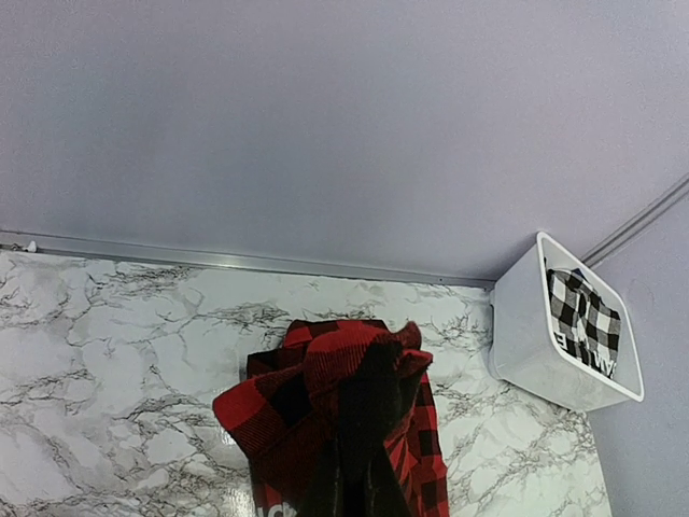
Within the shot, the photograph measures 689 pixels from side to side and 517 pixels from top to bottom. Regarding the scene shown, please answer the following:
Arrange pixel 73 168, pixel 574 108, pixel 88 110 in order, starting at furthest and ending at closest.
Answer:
pixel 574 108
pixel 73 168
pixel 88 110

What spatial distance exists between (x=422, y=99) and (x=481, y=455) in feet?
1.73

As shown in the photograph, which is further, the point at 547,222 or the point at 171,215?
the point at 547,222

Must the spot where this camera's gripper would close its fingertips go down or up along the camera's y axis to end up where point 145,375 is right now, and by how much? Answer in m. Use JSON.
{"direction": "down", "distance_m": 0.078}

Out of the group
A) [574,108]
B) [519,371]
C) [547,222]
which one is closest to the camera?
[574,108]

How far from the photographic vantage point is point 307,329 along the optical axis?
0.46 meters

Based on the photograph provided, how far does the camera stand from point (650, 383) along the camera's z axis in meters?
0.59

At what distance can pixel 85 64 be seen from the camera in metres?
0.23

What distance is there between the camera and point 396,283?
2.076 feet

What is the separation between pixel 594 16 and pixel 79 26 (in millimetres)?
501

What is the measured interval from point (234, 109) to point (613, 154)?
0.56 m

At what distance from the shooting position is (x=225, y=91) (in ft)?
0.99

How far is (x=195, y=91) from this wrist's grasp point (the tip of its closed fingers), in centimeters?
33.2

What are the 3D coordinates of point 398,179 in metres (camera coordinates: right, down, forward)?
(0.061, -0.111, 0.454)

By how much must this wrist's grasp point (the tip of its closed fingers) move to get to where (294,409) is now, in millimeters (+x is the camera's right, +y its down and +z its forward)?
(-18, -10, 9)

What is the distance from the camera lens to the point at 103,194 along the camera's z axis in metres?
0.37

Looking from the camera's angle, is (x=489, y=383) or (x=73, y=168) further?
(x=489, y=383)

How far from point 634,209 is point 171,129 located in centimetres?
86.9

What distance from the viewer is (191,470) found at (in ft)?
1.11

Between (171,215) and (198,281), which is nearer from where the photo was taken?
(171,215)

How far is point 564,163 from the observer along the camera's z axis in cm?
47.3

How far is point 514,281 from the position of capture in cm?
64.9

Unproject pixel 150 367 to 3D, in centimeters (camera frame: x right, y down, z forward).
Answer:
(-24.3, 12.3, 38.2)

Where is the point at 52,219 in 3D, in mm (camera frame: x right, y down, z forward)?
(-408, -63, 376)

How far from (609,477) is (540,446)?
10.74 inches

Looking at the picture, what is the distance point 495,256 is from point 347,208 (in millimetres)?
356

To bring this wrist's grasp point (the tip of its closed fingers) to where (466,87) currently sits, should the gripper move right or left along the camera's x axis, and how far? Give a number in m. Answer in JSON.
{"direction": "right", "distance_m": 0.123}
